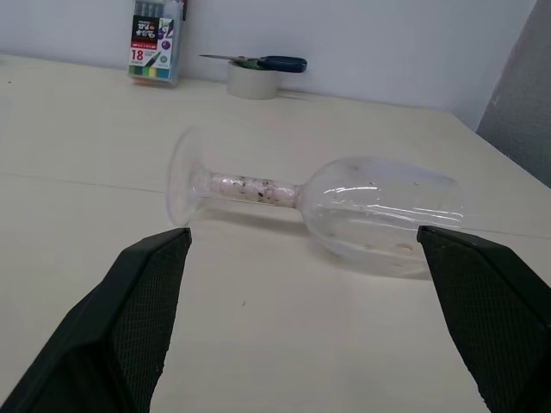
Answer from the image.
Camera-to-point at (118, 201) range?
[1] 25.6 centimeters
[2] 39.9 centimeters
[1]
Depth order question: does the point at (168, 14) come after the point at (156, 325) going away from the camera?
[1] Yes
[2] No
[1]
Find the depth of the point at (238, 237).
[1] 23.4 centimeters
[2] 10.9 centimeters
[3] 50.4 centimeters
[1]
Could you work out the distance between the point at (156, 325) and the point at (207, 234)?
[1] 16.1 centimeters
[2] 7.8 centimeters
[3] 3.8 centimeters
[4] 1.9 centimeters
[1]
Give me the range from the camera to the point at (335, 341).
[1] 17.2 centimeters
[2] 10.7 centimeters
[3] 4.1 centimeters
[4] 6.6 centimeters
[1]
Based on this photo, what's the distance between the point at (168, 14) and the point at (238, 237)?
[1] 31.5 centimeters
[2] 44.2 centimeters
[2]
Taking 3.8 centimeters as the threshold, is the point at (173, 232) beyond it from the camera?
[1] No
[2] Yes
[2]
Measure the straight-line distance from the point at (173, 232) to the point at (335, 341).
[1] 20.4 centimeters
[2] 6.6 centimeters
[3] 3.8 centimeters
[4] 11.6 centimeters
[4]
